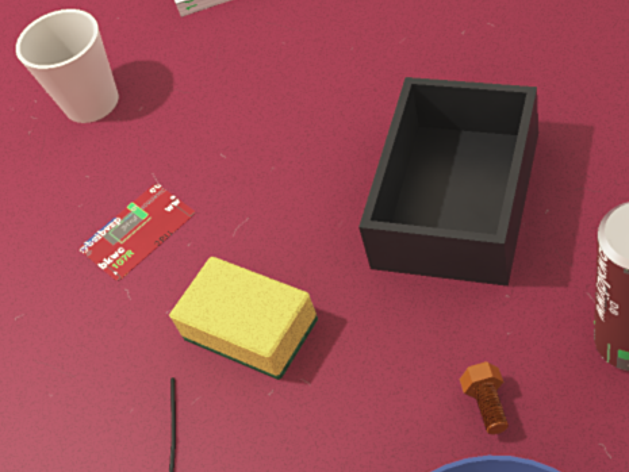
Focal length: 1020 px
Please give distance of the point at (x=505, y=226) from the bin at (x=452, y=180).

About 11.1cm.

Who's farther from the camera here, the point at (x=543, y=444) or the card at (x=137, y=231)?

The card at (x=137, y=231) sits farther back.

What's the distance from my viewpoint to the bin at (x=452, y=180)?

I'd estimate 82.5cm.

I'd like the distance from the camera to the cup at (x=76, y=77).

Depth: 89.8cm.

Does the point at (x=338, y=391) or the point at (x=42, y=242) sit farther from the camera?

The point at (x=42, y=242).

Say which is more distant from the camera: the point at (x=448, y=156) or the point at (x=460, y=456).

The point at (x=448, y=156) is the farther one.

